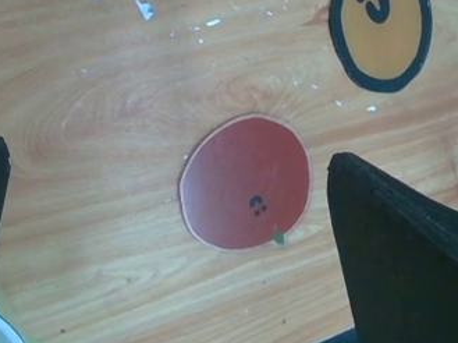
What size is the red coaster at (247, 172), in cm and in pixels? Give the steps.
Physical span: about 7.9 cm
Edges: (245, 116), (245, 248)
Apparent span = 248 - 116 = 132 px
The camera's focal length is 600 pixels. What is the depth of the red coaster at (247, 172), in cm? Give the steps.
Depth = focal length * physical span / apparent span = 600 * 7.9 / 132 = 35.9 cm
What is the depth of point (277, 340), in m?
0.369
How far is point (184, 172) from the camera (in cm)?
34.4
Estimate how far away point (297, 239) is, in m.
0.372
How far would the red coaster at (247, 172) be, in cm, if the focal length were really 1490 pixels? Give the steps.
Depth = focal length * physical span / apparent span = 1490 * 7.9 / 132 = 89.2 cm
